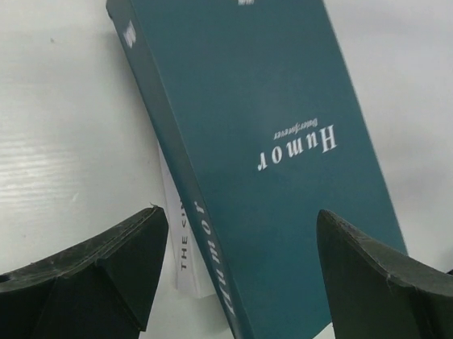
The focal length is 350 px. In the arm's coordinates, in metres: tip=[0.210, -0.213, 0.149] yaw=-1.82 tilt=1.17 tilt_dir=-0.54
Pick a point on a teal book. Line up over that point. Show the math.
Teal book: pixel (228, 40)
Going straight down, the gripper lands at: (142, 228)
Gap right in the image ≈ 0.026 m
Gap up in the image ≈ 0.124 m
Image right, in the arm's axes = (cos(yaw), sin(yaw)) = (cos(-1.82), sin(-1.82)) = (-0.247, -0.969)
Image up, in the arm's axes = (-sin(yaw), cos(yaw)) = (0.969, -0.247)
Move = gap right × image right + gap up × image up = 0.026 × (-0.247, -0.969) + 0.124 × (0.969, -0.247) = (0.114, -0.056) m
New position = tip + move = (0.210, -0.213) + (0.114, -0.056) = (0.324, -0.269) m
Length of the move = √(0.114² + (-0.056)²) = 0.127 m
Already lined up (within 0.02 m)? 0.127 ≥ 0.02, so no
